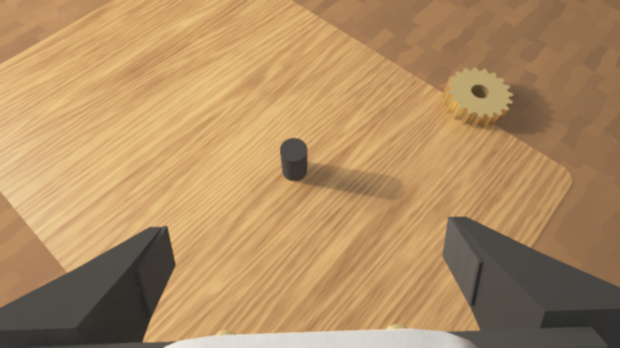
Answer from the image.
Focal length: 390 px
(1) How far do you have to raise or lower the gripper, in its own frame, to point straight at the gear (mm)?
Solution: Just 8 millimeters up.
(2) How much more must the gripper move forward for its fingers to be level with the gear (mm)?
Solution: About 149 millimeters.
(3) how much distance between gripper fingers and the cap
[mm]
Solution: 102 millimeters from the fingertips.
